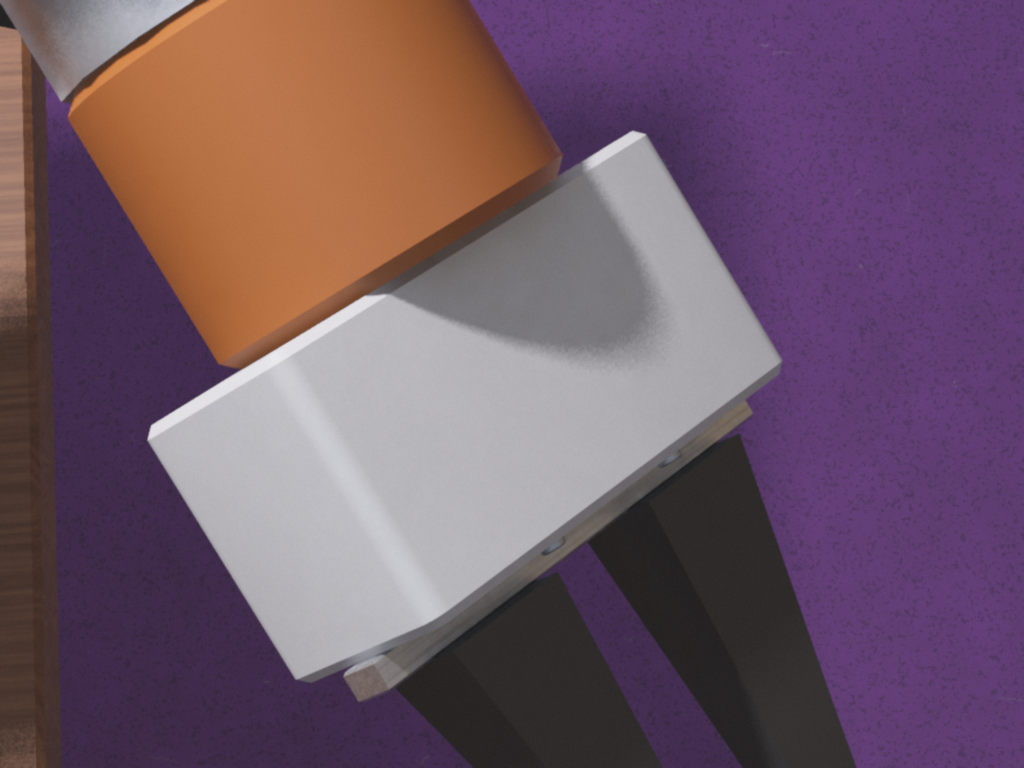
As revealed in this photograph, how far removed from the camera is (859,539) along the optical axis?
131.7 centimetres

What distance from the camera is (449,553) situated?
1.564 feet

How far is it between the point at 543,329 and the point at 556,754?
0.07 m

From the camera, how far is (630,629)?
1.30 meters

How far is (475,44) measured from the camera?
501 mm

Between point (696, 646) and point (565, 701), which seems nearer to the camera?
point (565, 701)

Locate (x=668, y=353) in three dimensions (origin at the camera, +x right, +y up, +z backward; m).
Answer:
(0.028, 0.005, -0.520)

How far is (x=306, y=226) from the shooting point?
483 mm

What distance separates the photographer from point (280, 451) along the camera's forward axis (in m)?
0.48

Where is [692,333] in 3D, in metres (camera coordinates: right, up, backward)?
(0.033, 0.009, -0.525)

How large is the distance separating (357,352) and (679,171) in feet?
2.98

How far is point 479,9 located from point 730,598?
0.90 metres

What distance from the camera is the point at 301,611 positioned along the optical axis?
0.49 meters

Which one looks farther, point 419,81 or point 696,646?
point 696,646

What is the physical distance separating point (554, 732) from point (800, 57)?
934 millimetres

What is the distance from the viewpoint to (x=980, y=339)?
1.35 metres

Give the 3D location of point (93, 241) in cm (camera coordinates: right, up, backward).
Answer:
(-19.7, 6.7, -136.0)

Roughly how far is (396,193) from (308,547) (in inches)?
2.41

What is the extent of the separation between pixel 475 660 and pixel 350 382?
0.175ft

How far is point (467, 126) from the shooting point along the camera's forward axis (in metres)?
0.49

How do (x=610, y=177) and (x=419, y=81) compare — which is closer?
(x=419, y=81)
